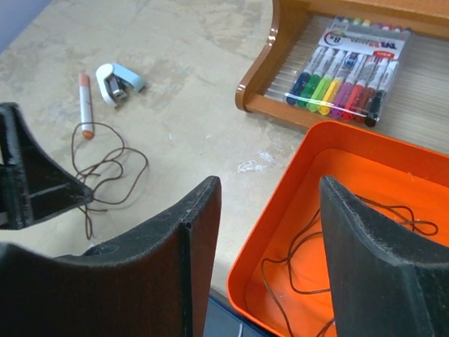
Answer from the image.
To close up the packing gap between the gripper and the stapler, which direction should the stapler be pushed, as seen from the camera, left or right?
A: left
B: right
B
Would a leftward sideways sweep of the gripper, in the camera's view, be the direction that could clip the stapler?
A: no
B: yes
B
